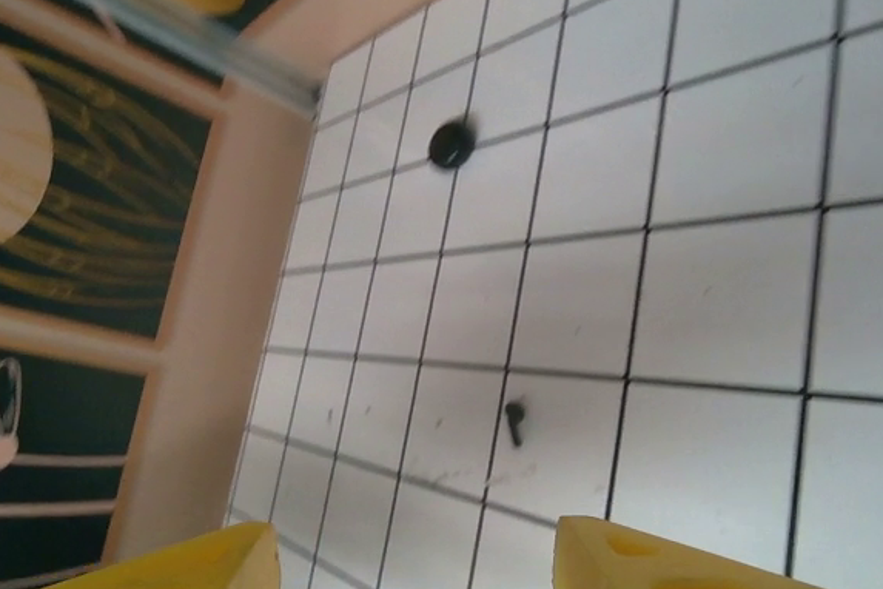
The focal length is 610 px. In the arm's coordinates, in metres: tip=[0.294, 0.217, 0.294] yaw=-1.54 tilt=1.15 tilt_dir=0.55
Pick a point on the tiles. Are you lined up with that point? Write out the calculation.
Tiles: at (711, 336)
Going straight down, the gripper lands: right of the picture
Gap right in the picture ~ -0.051 m
Gap up in the picture ~ 0.135 m
Picture right, in the arm's axes = (cos(yaw), sin(yaw)) = (cos(-1.54), sin(-1.54)) = (0.031, -1.000)
Picture up, in the arm's axes = (-sin(yaw), cos(yaw)) = (1.000, 0.031)
Move = gap right * picture right + gap up * picture up = -0.051 * (0.031, -1.000) + 0.135 * (1.000, 0.031) = (0.133, 0.055) m
Target = tip + move = (0.294, 0.217) + (0.133, 0.055) = (0.427, 0.272) m
Length of the move = sqrt(0.133**2 + 0.055**2) = 0.144 m
Lined up (within 0.02 m)? 0.144 >= 0.02, so no
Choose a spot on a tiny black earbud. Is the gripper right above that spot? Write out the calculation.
Tiny black earbud: at (515, 418)
Going straight down, the gripper lands: right of the picture
Gap right in the picture ~ -0.193 m
Gap up in the picture ~ 0.120 m
Picture right, in the arm's axes = (cos(yaw), sin(yaw)) = (cos(-1.54), sin(-1.54)) = (0.031, -1.000)
Picture up, in the arm's axes = (-sin(yaw), cos(yaw)) = (1.000, 0.031)
Move = gap right * picture right + gap up * picture up = -0.193 * (0.031, -1.000) + 0.120 * (1.000, 0.031) = (0.114, 0.197) m
Target = tip + move = (0.294, 0.217) + (0.114, 0.197) = (0.408, 0.414) m
Length of the move = sqrt(0.114**2 + 0.197**2) = 0.228 m
Lined up (within 0.02 m)? 0.228 >= 0.02, so no
